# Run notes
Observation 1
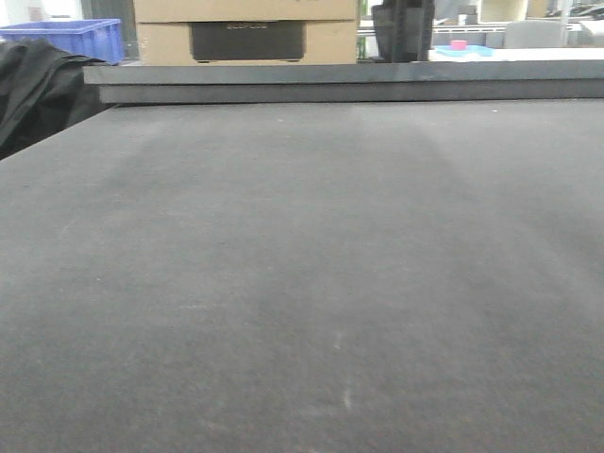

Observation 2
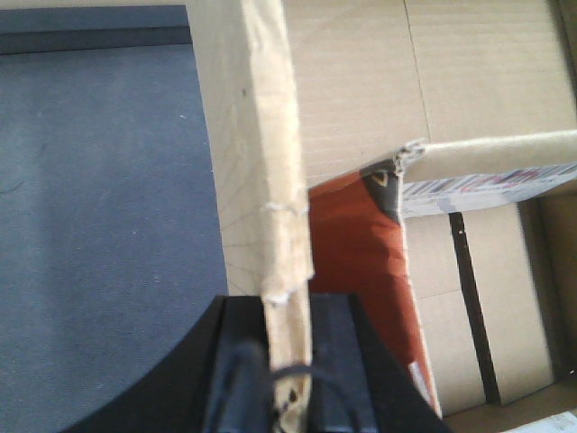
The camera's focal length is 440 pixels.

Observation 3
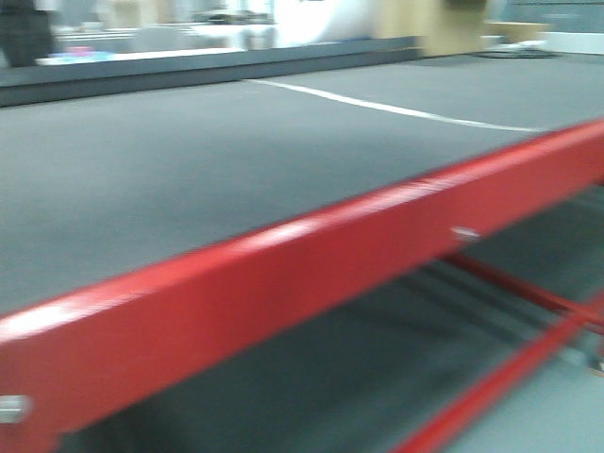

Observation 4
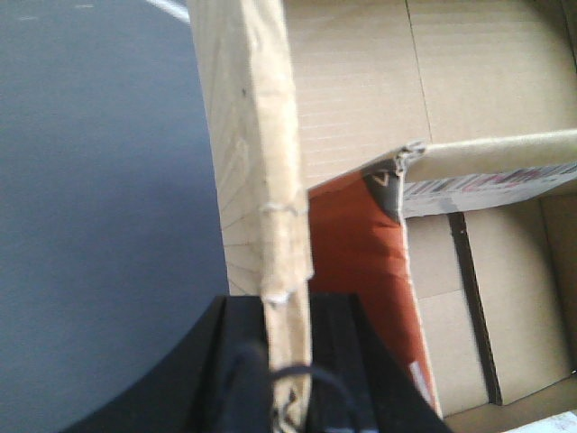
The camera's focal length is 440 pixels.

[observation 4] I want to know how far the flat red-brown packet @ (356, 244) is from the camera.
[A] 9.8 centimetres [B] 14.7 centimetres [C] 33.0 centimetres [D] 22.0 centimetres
B
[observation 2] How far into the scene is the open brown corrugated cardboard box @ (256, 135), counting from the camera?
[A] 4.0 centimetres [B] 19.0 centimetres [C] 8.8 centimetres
C
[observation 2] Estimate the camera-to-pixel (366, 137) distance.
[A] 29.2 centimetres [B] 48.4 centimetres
A
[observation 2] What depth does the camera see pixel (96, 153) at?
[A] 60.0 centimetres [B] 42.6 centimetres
A
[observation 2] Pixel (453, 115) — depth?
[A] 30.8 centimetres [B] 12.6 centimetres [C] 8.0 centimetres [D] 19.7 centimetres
A
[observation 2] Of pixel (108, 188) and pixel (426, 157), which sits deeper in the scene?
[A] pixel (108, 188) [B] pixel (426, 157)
A
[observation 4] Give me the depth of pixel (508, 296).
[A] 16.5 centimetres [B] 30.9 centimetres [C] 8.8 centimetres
B
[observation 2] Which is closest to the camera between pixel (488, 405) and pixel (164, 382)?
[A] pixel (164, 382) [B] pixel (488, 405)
A
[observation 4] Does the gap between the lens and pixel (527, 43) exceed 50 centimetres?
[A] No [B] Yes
A
